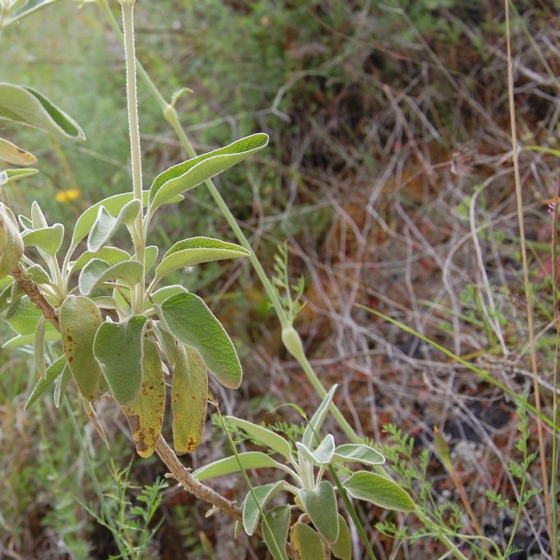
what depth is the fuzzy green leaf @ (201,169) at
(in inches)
It's roughly 17.1 in from the lens.
